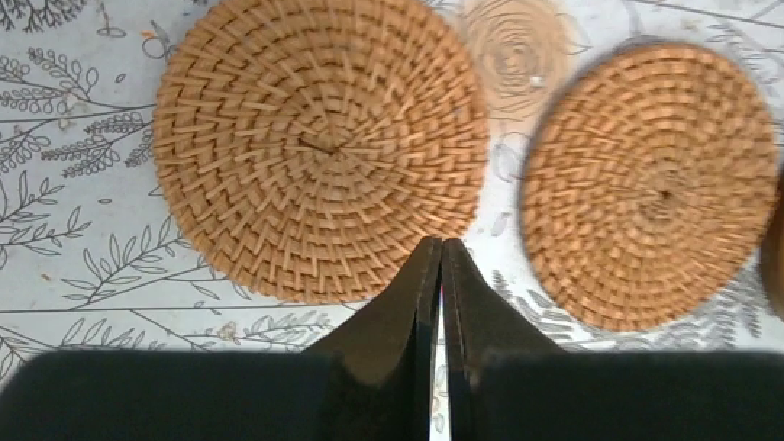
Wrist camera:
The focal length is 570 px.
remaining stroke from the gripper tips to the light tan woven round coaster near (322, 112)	4 centimetres
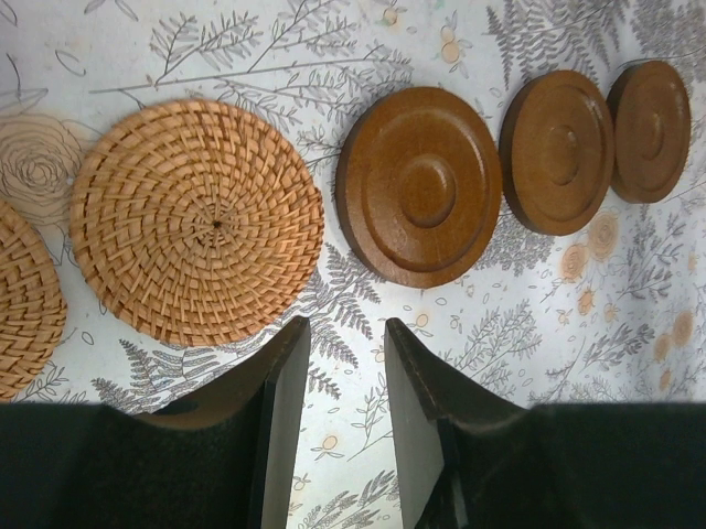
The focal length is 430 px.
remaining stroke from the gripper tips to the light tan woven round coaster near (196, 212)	6 centimetres
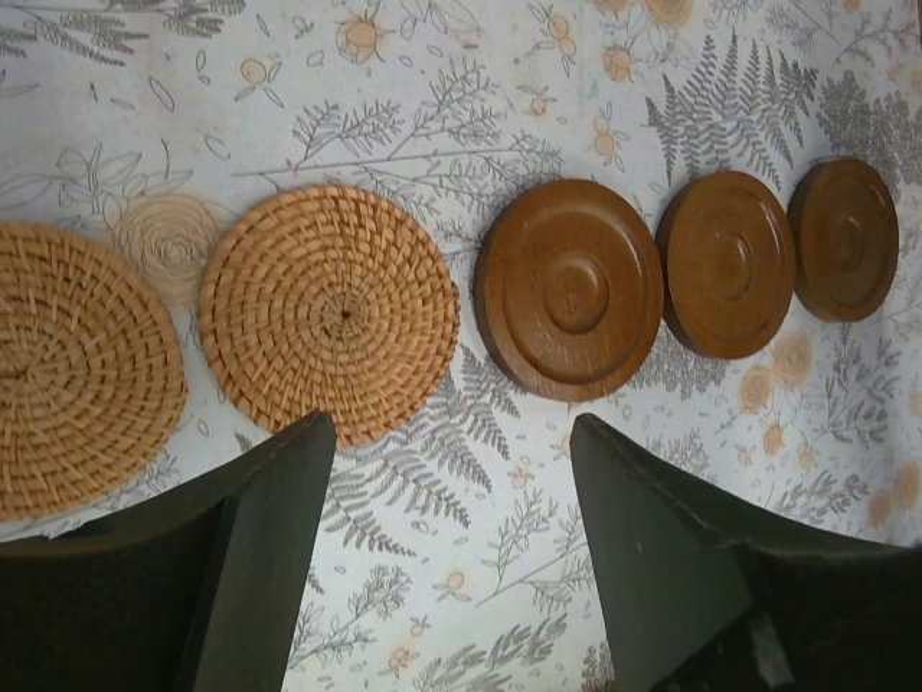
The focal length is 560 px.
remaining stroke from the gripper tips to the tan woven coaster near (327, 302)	8 centimetres
